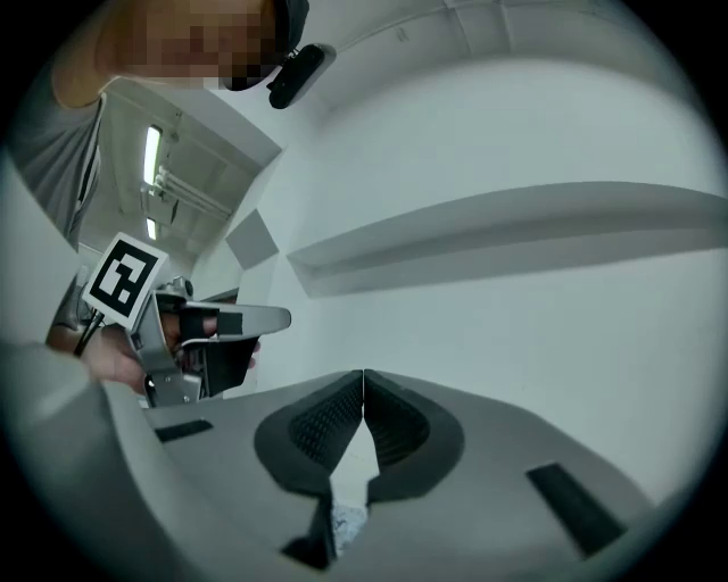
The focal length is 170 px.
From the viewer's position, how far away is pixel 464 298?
0.42 m

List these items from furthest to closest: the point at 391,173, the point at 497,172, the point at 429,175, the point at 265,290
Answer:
the point at 265,290 → the point at 391,173 → the point at 429,175 → the point at 497,172

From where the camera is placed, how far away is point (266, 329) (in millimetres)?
148

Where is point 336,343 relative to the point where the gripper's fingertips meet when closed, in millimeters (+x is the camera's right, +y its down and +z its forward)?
(-94, 144, 488)

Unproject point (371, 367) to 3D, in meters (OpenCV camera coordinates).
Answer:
(0.021, 0.242, 0.499)

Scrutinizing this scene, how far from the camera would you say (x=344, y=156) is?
683 mm

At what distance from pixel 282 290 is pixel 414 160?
64.5 centimetres

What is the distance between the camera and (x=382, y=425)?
0.08 m

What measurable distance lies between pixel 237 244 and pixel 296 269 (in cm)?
38.1

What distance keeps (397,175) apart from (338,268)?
40.7cm

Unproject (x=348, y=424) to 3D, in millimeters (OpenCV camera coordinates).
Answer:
(-9, 81, 87)

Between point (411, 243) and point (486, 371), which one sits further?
point (411, 243)

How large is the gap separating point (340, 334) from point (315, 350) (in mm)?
137

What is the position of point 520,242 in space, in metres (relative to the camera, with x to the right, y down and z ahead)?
(0.430, -0.128, 0.371)

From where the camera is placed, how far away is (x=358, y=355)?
534mm

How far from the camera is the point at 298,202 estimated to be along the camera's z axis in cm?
73.8

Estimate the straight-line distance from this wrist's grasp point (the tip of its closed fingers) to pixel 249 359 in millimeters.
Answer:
130

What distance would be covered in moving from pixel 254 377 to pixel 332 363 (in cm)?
28.4

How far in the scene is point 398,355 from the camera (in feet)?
1.54

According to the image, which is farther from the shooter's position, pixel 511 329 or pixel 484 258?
pixel 484 258

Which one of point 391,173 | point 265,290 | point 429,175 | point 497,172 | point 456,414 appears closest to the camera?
point 456,414

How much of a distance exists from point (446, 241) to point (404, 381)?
19.84 inches

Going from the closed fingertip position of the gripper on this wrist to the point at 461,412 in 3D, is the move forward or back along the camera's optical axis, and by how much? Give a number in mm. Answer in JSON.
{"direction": "back", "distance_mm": 49}

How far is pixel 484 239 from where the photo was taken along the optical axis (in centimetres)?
43.0

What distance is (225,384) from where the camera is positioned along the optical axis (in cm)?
13.8

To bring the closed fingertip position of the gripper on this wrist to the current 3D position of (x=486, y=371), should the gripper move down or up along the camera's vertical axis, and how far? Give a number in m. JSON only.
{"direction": "down", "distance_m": 0.145}
